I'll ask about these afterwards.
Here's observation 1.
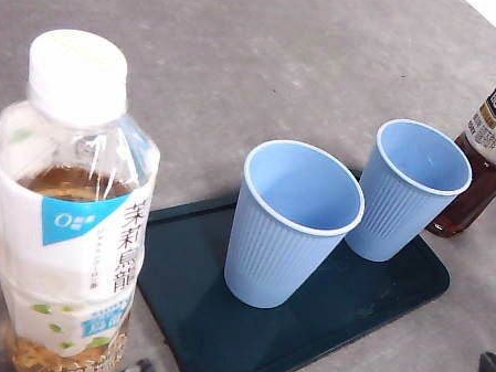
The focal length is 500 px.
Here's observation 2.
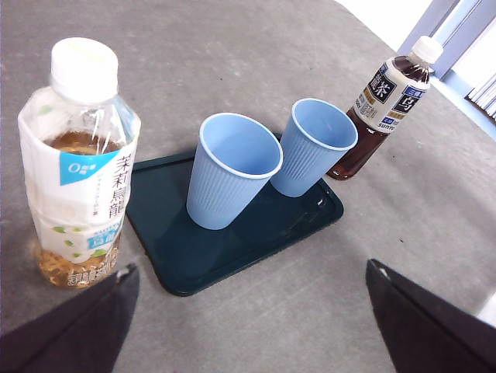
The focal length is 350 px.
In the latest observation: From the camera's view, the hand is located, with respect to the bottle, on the right.
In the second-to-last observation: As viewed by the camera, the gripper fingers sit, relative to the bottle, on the right.
